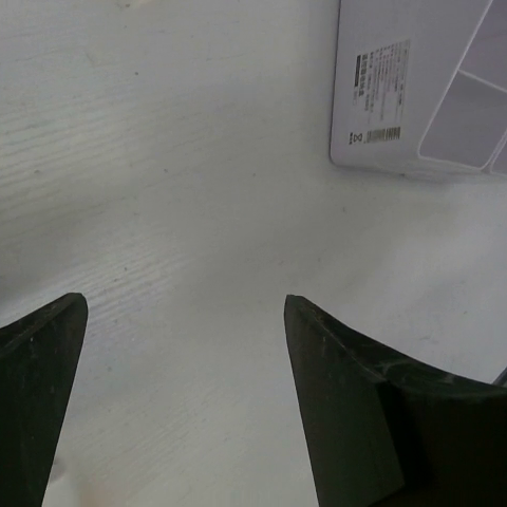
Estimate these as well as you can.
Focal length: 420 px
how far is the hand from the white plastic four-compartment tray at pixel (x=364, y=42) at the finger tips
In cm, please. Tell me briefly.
Measured from the fingertips, the white plastic four-compartment tray at pixel (x=364, y=42) is 24.7 cm away.
